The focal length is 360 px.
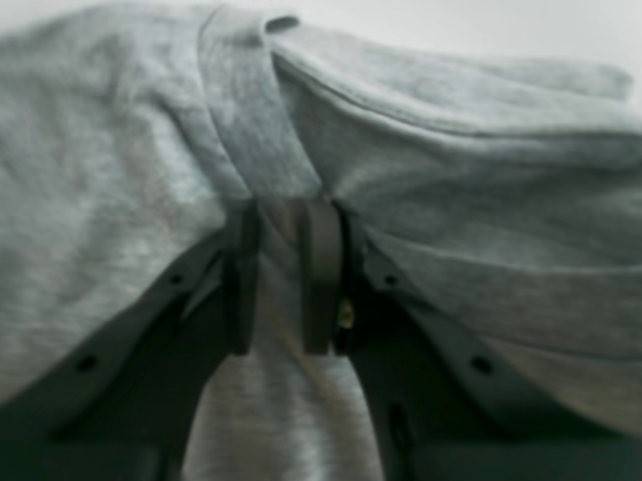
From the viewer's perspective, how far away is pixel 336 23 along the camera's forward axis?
0.138 m

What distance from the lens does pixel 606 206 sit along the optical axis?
0.117m

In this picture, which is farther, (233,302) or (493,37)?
(493,37)

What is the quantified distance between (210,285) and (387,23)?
119 millimetres

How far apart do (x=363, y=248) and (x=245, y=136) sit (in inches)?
2.08

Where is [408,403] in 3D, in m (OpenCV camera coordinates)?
(0.017, 0.032, 0.072)

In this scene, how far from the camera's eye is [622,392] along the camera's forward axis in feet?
0.385

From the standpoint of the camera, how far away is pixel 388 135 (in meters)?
0.114

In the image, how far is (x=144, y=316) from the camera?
0.222 ft

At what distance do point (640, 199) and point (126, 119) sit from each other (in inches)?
6.35

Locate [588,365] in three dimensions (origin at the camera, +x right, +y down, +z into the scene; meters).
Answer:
(0.082, 0.039, 0.118)

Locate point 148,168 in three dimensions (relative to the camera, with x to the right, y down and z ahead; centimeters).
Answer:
(-5.6, -2.3, 11.3)

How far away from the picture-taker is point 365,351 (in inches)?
3.51

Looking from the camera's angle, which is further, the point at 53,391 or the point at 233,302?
the point at 233,302

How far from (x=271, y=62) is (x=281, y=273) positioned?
0.067 meters

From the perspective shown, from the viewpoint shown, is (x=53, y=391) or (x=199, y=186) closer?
(x=53, y=391)

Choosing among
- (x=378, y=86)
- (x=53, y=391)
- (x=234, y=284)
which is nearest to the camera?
(x=53, y=391)

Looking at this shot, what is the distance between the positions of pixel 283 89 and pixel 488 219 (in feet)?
0.252

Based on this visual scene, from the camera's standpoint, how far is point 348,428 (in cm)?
11.6

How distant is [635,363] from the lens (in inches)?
4.61

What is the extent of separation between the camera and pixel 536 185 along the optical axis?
0.385 ft

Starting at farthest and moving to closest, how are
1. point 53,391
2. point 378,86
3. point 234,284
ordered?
point 378,86, point 234,284, point 53,391
